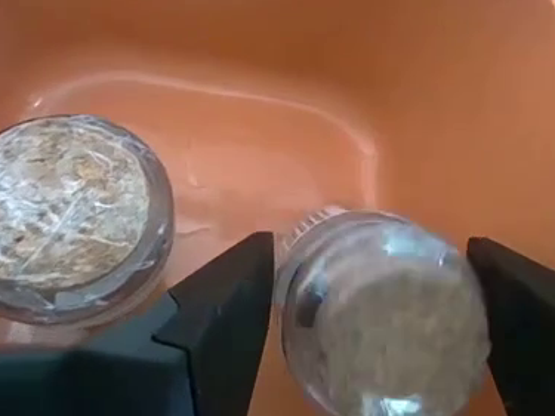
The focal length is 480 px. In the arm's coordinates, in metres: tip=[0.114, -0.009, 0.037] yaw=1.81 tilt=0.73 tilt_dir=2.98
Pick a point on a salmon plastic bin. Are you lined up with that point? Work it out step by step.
Salmon plastic bin: pixel (475, 64)
Going straight down, the gripper lands at: (376, 249)
Error right in the image ~ 0.029 m
Error up in the image ~ 0.052 m
Image right, in the arm's axes = (cos(yaw), sin(yaw)) = (cos(1.81), sin(1.81)) = (-0.237, 0.972)
Image up, in the arm's axes = (-sin(yaw), cos(yaw)) = (-0.972, -0.237)
Move = error right * image right + error up * image up = 0.029 * (-0.237, 0.972) + 0.052 * (-0.972, -0.237) = (-0.057, 0.016) m
Goal = tip + move = (0.114, -0.009) + (-0.057, 0.016) = (0.057, 0.007) m
Distance to move = sqrt((-0.057)**2 + 0.016**2) = 0.059 m
Lined up (within 0.02 m)? 0.059 >= 0.02, so no
